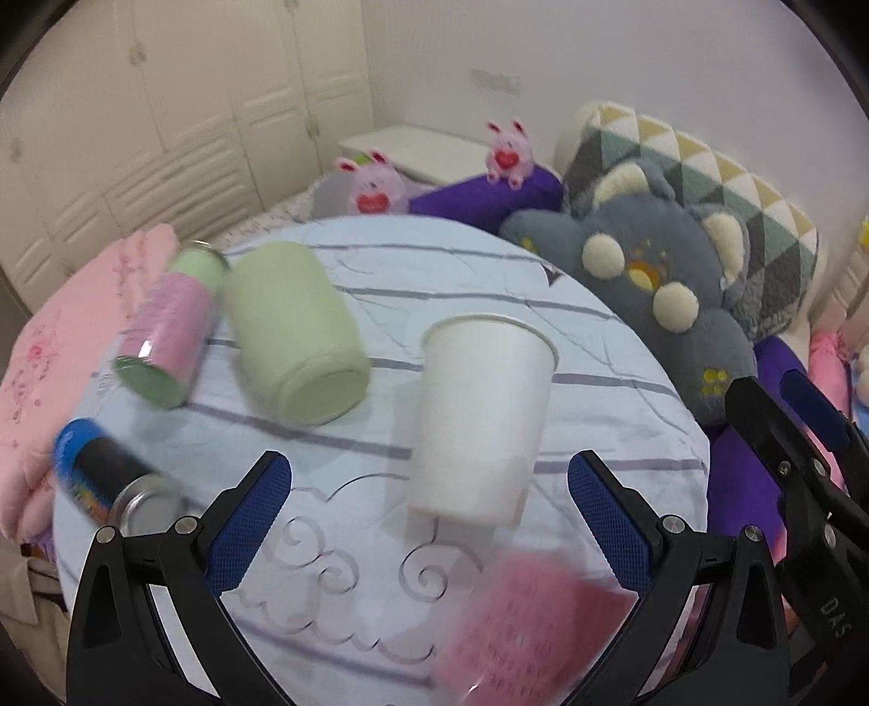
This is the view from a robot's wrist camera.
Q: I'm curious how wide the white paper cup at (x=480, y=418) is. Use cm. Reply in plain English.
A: The real-world width of the white paper cup at (x=480, y=418) is close to 6 cm.
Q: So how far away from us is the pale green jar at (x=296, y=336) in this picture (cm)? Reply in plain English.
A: In camera coordinates, the pale green jar at (x=296, y=336) has a depth of 16 cm.
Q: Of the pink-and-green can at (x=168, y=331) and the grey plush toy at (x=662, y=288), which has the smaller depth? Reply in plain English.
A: Of the pink-and-green can at (x=168, y=331) and the grey plush toy at (x=662, y=288), the lower depth value goes to the pink-and-green can.
